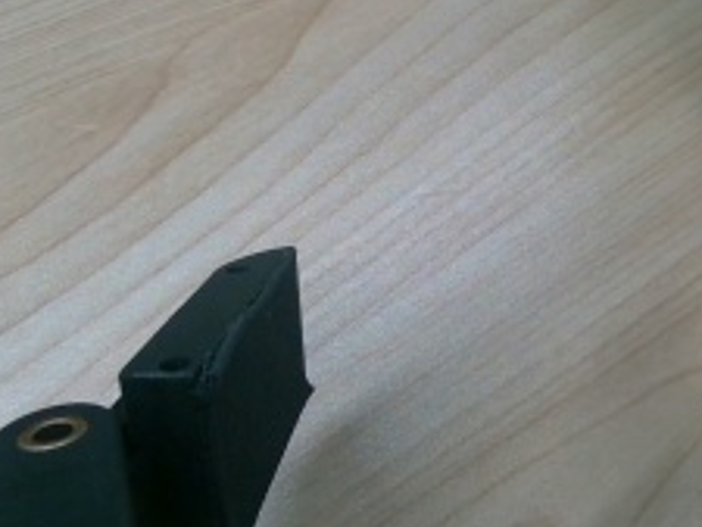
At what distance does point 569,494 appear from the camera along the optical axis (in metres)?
0.105

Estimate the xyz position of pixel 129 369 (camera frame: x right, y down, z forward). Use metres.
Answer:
(-0.022, 0.011, 0.074)

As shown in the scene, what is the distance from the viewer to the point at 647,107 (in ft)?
0.484

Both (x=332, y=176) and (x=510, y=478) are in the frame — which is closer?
(x=510, y=478)

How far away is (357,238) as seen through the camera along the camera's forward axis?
13.5cm

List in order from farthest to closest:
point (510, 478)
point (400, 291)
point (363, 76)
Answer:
point (363, 76), point (400, 291), point (510, 478)

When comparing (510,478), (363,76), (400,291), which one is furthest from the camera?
(363,76)

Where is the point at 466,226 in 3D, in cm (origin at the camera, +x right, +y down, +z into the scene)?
(2.3, -0.7, 13.4)

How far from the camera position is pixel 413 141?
5.80 inches

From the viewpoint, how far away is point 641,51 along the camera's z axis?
15.7 cm

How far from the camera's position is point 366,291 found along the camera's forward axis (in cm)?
12.9

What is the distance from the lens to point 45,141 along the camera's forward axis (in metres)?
0.155

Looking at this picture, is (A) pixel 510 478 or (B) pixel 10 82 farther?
(B) pixel 10 82

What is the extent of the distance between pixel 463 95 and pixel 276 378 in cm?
8.9

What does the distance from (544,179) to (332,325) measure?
0.054 meters

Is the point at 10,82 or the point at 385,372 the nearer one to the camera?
the point at 385,372

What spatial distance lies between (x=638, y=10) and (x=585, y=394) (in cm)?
10.6

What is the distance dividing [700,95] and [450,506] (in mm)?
110

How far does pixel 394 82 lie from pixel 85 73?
0.230ft

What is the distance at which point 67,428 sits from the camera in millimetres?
73

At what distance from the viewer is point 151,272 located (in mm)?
135

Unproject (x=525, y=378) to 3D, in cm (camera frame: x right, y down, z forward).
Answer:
(3.1, 2.0, 11.6)
